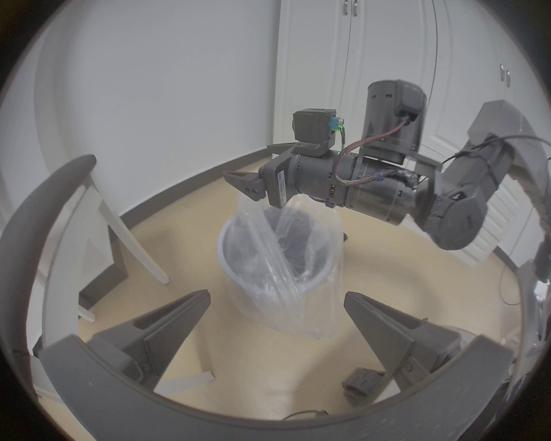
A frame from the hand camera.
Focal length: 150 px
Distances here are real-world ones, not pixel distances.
* **Distance (point (196, 106), point (347, 334)):** 114.0 centimeters
* **larger camera distance point (347, 334) or point (196, 106):** point (196, 106)
* **point (218, 320) / point (184, 152) distance:** 79.5 centimeters
* **point (184, 152) depth estimate:** 67.9 centimeters
* **point (345, 259) depth (from camera):** 54.3 centimeters
* **point (283, 213) camera range:** 36.6 centimeters
